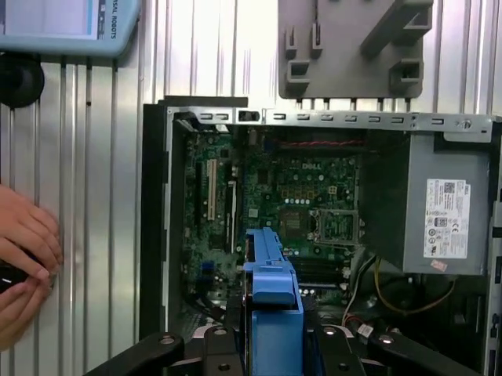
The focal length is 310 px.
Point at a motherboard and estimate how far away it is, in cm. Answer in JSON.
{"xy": [256, 187], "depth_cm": 44.9}
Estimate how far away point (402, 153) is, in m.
0.32
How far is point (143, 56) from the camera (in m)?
0.47
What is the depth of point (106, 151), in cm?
47.3
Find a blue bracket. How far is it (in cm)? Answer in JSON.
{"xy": [278, 312], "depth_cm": 12.8}
